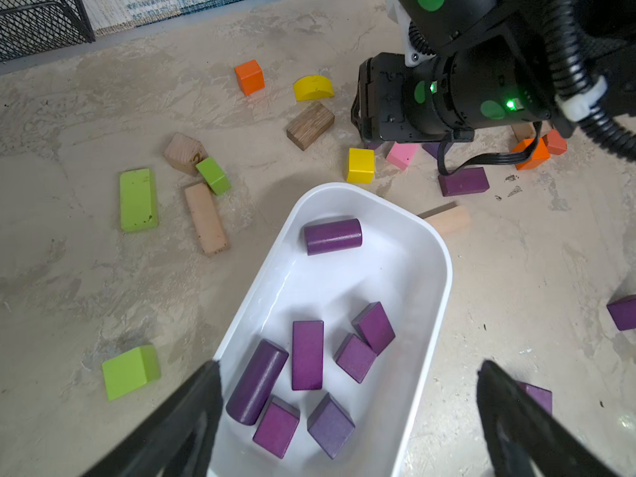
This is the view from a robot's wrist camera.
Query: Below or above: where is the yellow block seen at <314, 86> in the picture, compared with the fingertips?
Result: above
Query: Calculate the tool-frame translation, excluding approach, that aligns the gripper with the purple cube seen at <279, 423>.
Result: left by 5.9 cm / down by 17.1 cm
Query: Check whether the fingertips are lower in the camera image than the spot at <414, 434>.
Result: no
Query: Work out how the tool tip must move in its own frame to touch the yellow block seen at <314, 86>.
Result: left by 4.8 cm / up by 4.6 cm / forward by 34.6 cm
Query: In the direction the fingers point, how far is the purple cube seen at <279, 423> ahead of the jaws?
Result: roughly 7.9 cm
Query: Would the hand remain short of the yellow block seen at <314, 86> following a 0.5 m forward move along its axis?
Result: no
